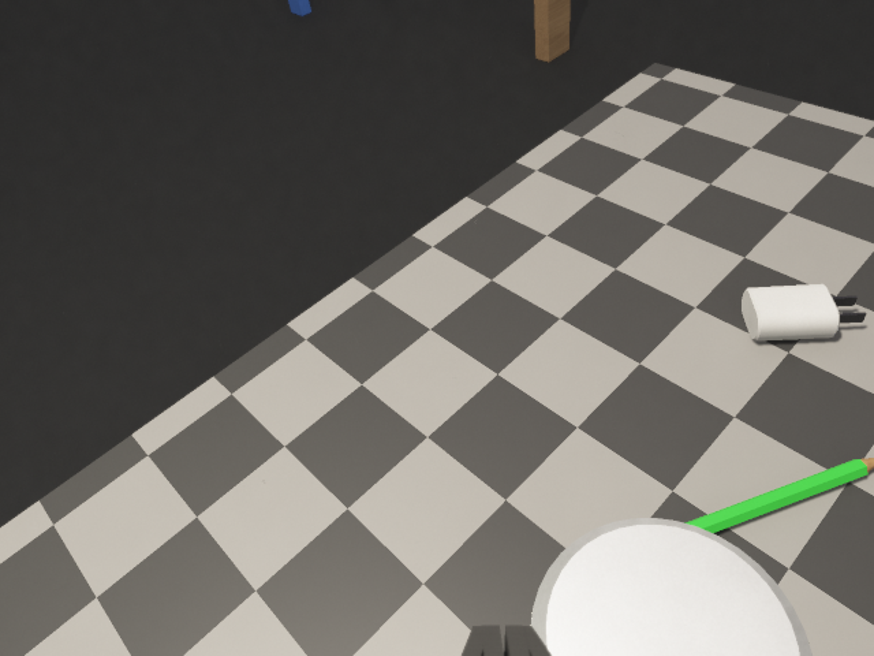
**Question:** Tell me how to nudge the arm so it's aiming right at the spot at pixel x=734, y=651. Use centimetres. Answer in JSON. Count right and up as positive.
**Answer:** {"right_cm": 6.0, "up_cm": -4.5}

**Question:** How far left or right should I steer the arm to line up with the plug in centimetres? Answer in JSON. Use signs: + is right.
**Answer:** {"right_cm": 18.2}

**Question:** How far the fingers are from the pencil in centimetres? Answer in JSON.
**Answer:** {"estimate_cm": 25.3}

